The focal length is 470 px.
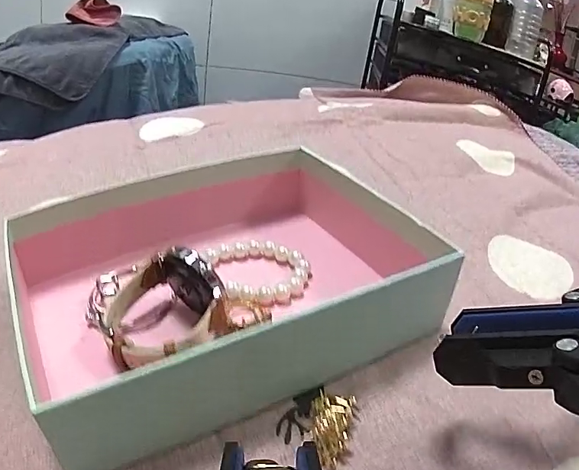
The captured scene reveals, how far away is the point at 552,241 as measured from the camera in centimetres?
32.8

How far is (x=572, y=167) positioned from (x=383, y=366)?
49.3 centimetres

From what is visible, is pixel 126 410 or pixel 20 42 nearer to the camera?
pixel 126 410

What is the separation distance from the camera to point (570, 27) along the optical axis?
3.844 meters

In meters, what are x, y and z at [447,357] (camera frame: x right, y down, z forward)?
(0.055, 0.040, 0.151)

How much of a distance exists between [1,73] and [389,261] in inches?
31.94

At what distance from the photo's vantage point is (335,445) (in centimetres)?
17.2

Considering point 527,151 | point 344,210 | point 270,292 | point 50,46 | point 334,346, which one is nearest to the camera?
point 334,346

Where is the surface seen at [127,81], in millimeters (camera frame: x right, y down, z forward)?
(-310, -318, 863)

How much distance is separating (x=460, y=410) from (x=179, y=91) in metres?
1.058

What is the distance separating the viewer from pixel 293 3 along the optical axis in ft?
4.280

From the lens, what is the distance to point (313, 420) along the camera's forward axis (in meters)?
0.186

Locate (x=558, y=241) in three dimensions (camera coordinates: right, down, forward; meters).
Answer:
(0.212, -0.005, 0.329)

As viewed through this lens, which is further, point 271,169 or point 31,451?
point 271,169

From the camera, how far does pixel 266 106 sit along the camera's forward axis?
0.549m

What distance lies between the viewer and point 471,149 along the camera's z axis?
46.0 cm

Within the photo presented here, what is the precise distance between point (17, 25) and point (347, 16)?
1100 mm

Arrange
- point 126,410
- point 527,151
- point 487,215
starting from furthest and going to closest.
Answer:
point 527,151, point 487,215, point 126,410

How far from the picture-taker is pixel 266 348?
0.169 m

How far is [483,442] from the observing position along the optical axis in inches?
6.85

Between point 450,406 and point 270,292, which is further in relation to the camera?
point 270,292

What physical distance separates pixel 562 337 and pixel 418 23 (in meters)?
0.926

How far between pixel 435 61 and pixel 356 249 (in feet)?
2.483
